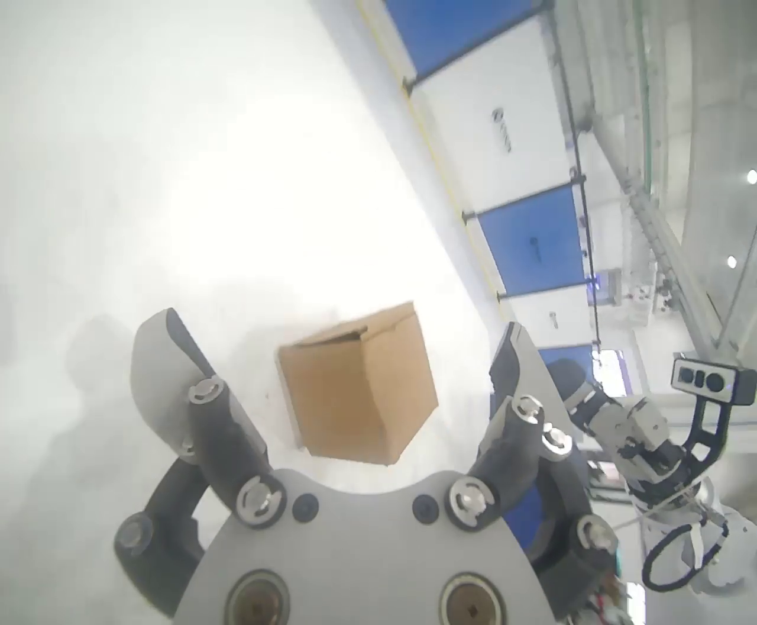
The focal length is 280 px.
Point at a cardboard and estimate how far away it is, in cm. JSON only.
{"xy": [358, 380], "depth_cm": 17.1}
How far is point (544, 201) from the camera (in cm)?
291.6
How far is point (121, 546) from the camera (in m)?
0.061
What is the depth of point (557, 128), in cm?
238.0
